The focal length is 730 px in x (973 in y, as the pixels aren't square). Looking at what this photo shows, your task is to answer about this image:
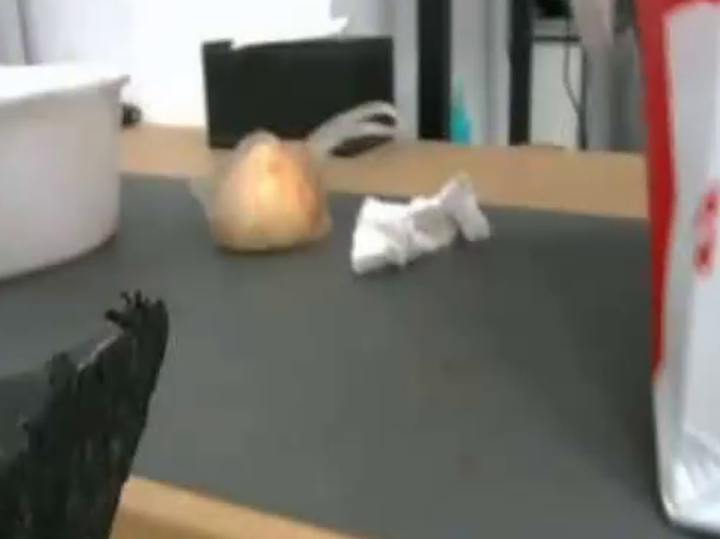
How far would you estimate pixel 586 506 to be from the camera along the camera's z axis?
0.260 meters

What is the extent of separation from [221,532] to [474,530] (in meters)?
0.093

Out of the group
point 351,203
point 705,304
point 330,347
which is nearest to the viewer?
point 705,304

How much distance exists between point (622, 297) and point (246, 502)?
264 millimetres

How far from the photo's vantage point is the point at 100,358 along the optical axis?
0.345 ft

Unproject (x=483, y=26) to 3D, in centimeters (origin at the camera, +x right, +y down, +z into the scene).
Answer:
(24.2, -35.4, 141.5)

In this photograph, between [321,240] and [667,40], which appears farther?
[321,240]

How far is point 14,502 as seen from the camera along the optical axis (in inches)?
3.29

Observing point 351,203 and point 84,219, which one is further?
point 351,203

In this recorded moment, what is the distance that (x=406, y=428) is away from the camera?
318mm

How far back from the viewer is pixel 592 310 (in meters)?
0.419

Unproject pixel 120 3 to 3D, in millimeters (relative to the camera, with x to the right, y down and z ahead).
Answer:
(-355, -296, 1127)

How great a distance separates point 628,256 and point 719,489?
280 millimetres

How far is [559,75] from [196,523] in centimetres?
188.1

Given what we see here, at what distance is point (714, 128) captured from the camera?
0.227m

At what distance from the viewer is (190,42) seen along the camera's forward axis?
1089mm

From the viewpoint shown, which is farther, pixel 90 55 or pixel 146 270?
pixel 90 55

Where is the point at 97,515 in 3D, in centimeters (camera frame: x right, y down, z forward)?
(-3.6, 2.6, 10.1)

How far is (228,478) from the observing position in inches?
11.58

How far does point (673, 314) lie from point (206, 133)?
0.872 m

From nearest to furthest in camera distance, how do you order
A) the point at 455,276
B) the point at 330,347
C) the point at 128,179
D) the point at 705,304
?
the point at 705,304 → the point at 330,347 → the point at 455,276 → the point at 128,179

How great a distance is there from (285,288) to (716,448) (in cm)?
29.3

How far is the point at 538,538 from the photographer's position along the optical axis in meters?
0.247
